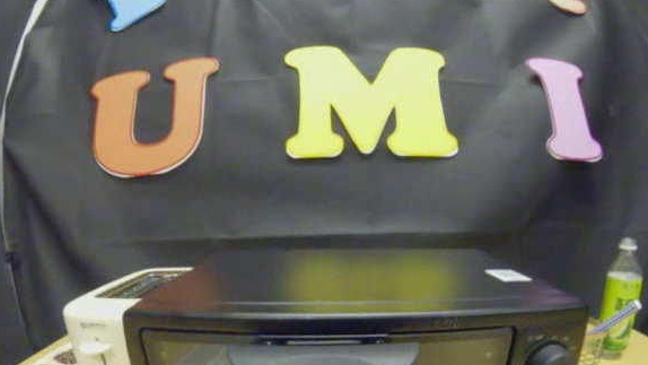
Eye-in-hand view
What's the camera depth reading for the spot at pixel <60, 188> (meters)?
0.731
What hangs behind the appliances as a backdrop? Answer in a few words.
A black cloth or sheet
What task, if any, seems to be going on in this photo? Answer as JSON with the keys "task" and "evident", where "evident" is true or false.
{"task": null, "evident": false}
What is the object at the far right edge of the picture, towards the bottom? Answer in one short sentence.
It is a green plastic bottle with a pale cap.
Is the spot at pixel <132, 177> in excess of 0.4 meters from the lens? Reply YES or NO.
YES
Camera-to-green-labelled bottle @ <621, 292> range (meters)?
0.387
